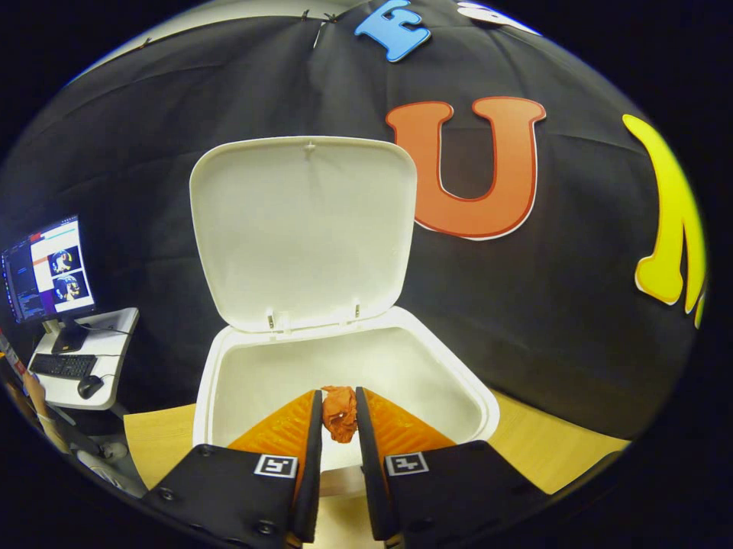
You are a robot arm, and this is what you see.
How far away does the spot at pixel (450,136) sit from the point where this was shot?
About 13.6 inches
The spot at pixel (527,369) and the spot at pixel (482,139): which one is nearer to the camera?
The spot at pixel (482,139)
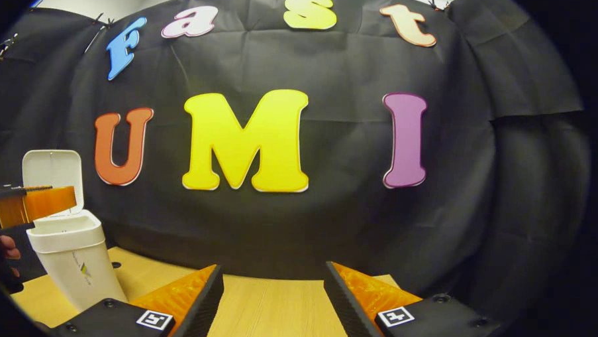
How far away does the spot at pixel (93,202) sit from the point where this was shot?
About 19.9 inches
